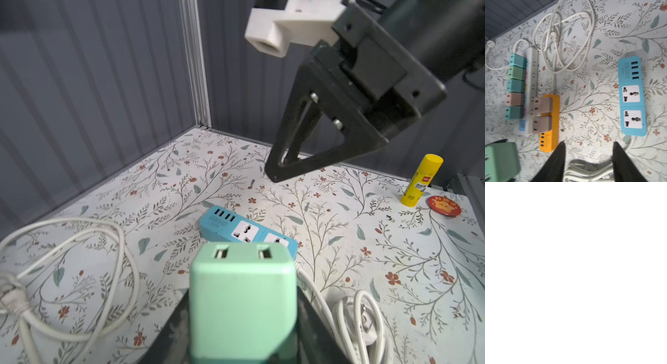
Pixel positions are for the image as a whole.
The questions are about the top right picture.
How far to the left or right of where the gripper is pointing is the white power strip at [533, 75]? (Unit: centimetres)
21.4 cm left, approximately.
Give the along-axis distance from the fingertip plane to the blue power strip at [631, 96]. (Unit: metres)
Looks like 0.132 m.
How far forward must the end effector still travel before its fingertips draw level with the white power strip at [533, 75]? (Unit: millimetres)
299 mm in the pointing direction.
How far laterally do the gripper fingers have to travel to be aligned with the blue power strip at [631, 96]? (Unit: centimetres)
Estimate: 9.0 cm right.
